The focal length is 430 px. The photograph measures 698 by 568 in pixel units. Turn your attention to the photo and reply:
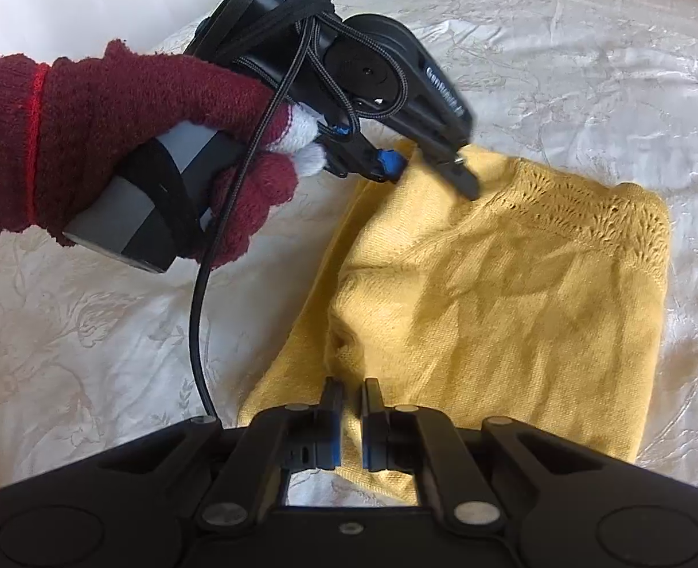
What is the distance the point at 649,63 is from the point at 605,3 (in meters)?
0.250

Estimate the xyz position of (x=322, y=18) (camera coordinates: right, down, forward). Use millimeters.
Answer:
(-11, -106, 147)

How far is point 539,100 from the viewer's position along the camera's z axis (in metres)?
0.347

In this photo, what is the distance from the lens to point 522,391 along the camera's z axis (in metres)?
0.192

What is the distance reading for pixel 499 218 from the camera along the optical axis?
0.840 feet

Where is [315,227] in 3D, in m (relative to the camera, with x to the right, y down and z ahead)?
(-0.024, -0.041, 0.306)

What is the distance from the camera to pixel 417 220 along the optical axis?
244 millimetres

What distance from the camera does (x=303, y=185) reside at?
336 mm

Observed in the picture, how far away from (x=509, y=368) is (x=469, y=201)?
0.360 feet

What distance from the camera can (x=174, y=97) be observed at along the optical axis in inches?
5.03

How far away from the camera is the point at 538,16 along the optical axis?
1.562ft

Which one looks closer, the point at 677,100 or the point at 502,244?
the point at 502,244

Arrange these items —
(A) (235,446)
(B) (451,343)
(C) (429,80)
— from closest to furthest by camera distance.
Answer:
(A) (235,446)
(C) (429,80)
(B) (451,343)

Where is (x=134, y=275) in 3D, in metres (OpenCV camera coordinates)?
(-0.177, -0.007, 0.322)

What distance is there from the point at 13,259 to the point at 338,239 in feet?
1.183

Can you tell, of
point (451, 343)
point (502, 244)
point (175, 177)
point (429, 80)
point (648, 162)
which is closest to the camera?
point (175, 177)

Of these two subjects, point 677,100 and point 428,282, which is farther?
point 677,100

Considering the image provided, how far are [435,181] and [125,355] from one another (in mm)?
243

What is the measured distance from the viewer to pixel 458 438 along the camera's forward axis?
0.269 feet

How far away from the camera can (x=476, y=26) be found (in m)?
0.471

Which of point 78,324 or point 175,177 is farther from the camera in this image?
point 78,324

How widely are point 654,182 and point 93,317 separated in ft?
1.502

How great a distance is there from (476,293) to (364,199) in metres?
0.116
